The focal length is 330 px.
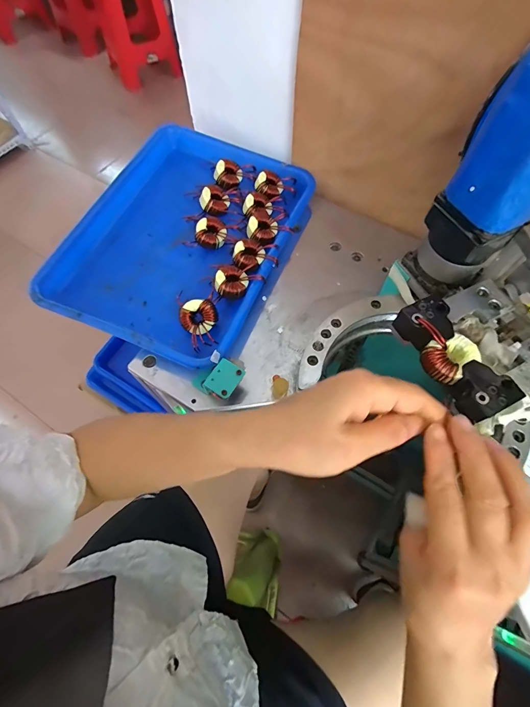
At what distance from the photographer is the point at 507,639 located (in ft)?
1.209

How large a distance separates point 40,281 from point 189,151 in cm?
28.7

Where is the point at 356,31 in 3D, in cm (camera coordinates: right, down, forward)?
(9.4, -33.0, 34.2)

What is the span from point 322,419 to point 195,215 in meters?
0.374

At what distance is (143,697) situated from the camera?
0.221 meters

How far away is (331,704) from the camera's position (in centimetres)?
40.3

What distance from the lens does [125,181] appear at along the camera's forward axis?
1.552ft

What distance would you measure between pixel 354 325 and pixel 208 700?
35.2 centimetres

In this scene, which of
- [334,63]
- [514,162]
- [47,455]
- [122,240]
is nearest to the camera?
[514,162]

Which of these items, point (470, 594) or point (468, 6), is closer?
point (470, 594)

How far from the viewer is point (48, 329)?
5.015ft

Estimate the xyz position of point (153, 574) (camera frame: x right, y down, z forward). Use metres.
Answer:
(-0.145, 0.287, 0.433)

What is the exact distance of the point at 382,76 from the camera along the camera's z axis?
35.8 cm

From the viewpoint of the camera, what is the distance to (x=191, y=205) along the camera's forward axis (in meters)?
0.476

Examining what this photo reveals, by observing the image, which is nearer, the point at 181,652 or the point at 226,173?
the point at 181,652

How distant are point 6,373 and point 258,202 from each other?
5.107 ft

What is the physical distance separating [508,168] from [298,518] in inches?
43.96

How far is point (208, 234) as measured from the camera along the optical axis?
0.429 metres

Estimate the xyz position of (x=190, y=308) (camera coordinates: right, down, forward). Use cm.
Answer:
(-8.3, -5.1, 37.3)

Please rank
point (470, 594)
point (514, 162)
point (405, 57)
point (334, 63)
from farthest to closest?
point (334, 63) > point (405, 57) > point (514, 162) > point (470, 594)

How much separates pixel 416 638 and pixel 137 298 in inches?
16.52

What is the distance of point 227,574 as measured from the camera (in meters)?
0.516
